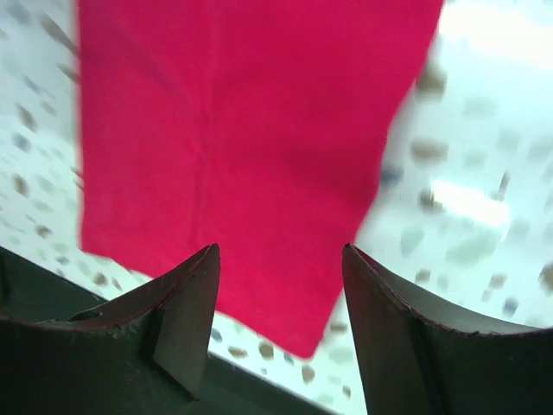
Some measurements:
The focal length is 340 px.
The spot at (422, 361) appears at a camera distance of 6.4 cm.
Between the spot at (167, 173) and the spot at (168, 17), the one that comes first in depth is the spot at (168, 17).
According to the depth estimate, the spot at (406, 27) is 16.9 cm from the camera.
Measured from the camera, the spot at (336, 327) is 26.4 cm away.
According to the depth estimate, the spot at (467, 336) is 4.8 cm from the camera.
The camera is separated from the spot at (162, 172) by 25.3 cm.
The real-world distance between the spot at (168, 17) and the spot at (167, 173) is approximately 10.3 cm.
